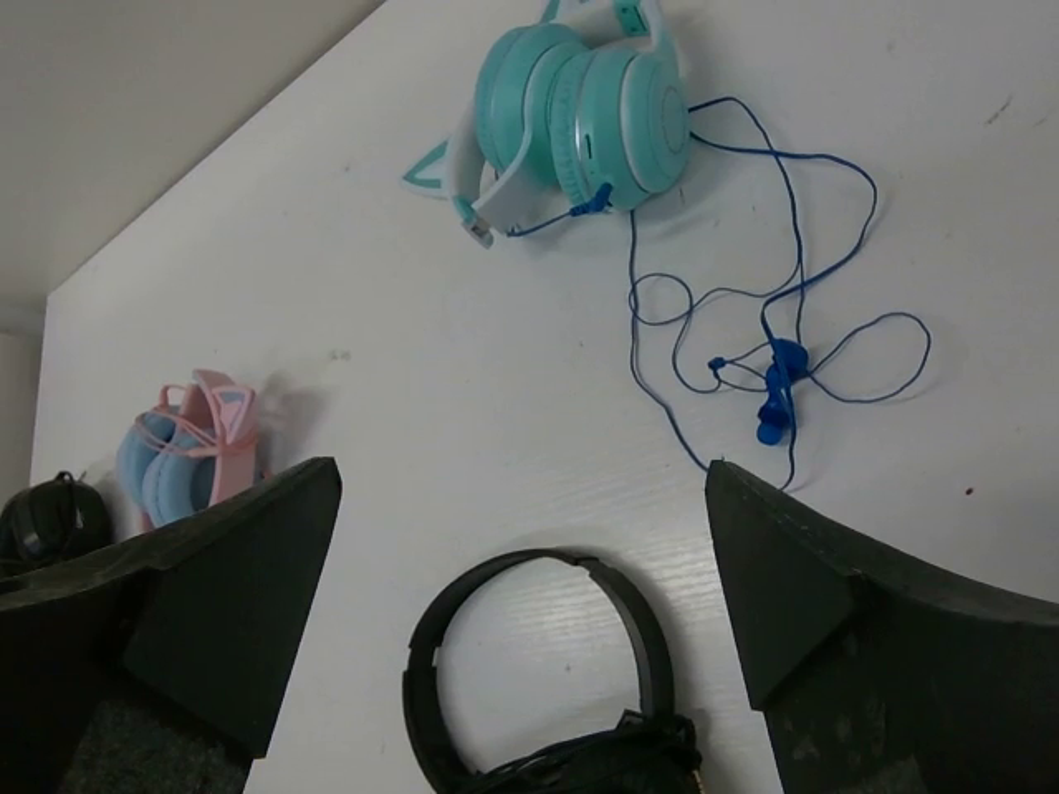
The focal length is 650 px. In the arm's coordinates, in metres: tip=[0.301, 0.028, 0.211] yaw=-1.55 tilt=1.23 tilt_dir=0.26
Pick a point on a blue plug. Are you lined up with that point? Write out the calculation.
Blue plug: pixel (776, 399)
Spot straight below the gripper: (767, 529)
Gap right in the picture ≈ 0.013 m
Gap up in the picture ≈ 0.058 m
Picture right, in the arm's axes = (cos(yaw), sin(yaw)) = (cos(-1.55), sin(-1.55)) = (0.021, -1.000)
Picture up, in the arm's axes = (-sin(yaw), cos(yaw)) = (1.000, 0.021)
Move = gap right × picture right + gap up × picture up = 0.013 × (0.021, -1.000) + 0.058 × (1.000, 0.021) = (0.058, -0.012) m
Target = tip + move = (0.301, 0.028) + (0.058, -0.012) = (0.359, 0.016) m
Length of the move = √(0.058² + (-0.012)²) = 0.059 m
Lined up (within 0.02 m)? 0.059 ≥ 0.02, so no
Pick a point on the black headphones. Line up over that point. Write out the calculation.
Black headphones: pixel (530, 664)
Spot straight below the gripper: (767, 529)
Gap right in the picture ≈ -0.134 m
Gap up in the picture ≈ -0.068 m
Picture right, in the arm's axes = (cos(yaw), sin(yaw)) = (cos(-1.55), sin(-1.55)) = (0.021, -1.000)
Picture up, in the arm's axes = (-sin(yaw), cos(yaw)) = (1.000, 0.021)
Move = gap right × picture right + gap up × picture up = -0.134 × (0.021, -1.000) + (-0.068) × (1.000, 0.021) = (-0.071, 0.133) m
Target = tip + move = (0.301, 0.028) + (-0.071, 0.133) = (0.230, 0.161) m
Length of the move = √((-0.071)² + 0.133²) = 0.151 m
Lined up to begin with (within 0.02 m)? 0.151 ≥ 0.02, so no
